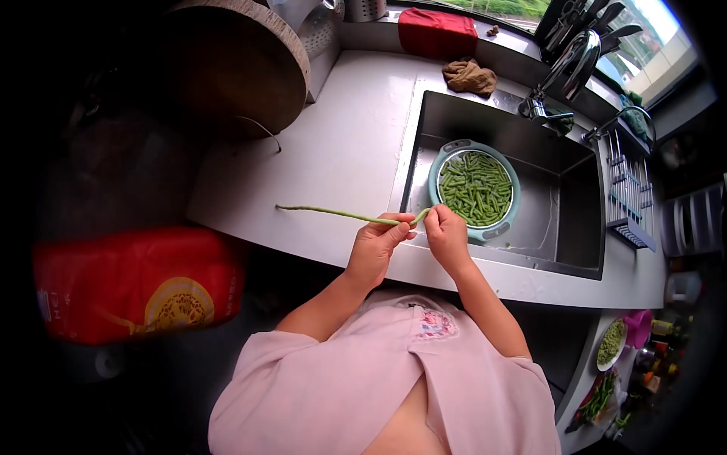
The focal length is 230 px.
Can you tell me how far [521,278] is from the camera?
0.420m

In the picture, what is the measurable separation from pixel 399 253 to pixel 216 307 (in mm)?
493

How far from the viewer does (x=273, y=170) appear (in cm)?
47.4

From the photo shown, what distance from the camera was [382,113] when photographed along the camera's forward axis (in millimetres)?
486

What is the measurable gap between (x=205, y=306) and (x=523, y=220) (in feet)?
3.062

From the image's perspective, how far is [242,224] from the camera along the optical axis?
0.461 meters

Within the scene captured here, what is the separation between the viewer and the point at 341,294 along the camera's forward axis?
0.322 m

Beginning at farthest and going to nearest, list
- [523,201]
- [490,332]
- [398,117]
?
[523,201] → [398,117] → [490,332]

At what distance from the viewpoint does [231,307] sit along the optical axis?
519 millimetres

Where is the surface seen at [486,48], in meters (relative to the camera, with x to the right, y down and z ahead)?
(0.252, -0.452, 0.422)

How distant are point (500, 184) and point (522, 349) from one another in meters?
0.432

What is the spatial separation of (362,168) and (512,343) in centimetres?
43.4

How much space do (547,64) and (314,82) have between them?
0.612 metres

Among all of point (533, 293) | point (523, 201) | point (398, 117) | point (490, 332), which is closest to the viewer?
point (490, 332)

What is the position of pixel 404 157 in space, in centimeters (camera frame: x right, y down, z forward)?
(3.6, -14.4, 46.9)

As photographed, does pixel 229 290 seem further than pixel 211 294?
Yes

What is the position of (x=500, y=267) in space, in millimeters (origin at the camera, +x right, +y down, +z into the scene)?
(230, 84, 427)

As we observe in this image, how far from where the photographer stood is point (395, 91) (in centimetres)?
49.6

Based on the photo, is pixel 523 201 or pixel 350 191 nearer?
pixel 350 191

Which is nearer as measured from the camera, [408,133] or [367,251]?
[367,251]

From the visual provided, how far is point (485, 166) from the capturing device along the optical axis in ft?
1.909

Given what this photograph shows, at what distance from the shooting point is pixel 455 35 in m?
0.412

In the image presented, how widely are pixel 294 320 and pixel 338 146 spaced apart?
0.360m
